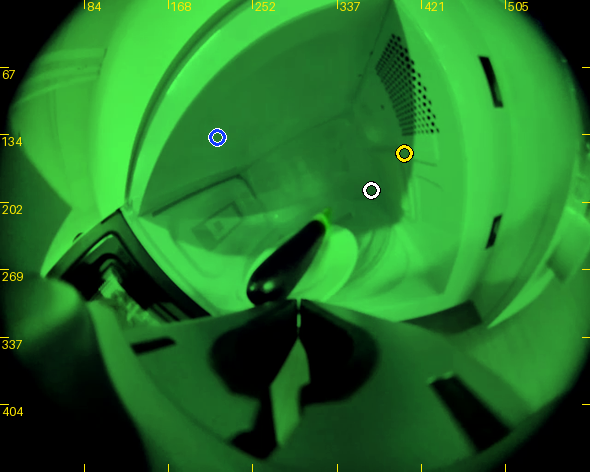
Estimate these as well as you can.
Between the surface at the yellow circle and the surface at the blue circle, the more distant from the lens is the surface at the blue circle.
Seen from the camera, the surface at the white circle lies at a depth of 24.9 cm.
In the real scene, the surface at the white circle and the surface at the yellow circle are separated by 17.8 cm, point to point.
